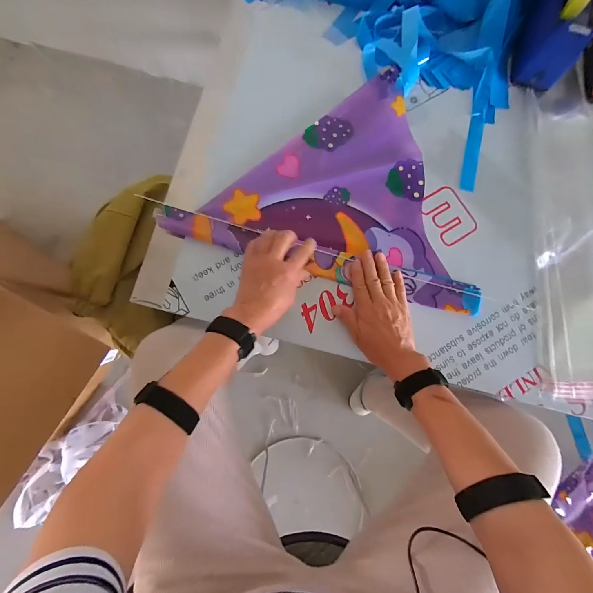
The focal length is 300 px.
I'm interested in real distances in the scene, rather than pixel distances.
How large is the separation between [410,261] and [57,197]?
4.136ft

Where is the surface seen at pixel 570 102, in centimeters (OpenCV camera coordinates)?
(51.0, -36.1, 56.4)

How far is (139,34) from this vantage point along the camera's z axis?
1.467 metres

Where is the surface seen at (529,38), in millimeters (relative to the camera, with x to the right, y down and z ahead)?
(390, -433, 508)

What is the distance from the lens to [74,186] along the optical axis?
1146 mm

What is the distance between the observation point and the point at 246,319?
1.273ft

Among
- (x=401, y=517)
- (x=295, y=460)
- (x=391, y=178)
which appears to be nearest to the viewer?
(x=401, y=517)

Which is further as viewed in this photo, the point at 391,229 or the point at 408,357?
the point at 391,229

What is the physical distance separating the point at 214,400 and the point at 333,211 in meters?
0.346

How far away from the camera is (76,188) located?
1.154m

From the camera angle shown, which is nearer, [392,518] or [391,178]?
[392,518]

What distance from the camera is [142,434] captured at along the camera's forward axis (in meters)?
0.269

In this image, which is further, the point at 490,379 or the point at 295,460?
the point at 295,460

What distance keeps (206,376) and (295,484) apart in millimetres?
660

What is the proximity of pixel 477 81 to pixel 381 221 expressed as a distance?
31.6cm

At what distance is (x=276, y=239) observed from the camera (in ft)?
1.409

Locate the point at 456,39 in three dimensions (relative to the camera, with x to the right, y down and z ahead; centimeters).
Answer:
(28.8, -46.2, 54.4)

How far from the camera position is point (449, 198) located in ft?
1.664

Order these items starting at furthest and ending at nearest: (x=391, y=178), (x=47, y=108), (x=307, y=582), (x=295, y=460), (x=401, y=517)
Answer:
(x=47, y=108), (x=295, y=460), (x=391, y=178), (x=401, y=517), (x=307, y=582)

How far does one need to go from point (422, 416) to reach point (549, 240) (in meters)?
0.374

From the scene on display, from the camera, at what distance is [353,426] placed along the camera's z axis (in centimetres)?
88.4

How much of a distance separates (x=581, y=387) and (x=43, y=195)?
5.032 feet

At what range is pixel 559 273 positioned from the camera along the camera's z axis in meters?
0.474
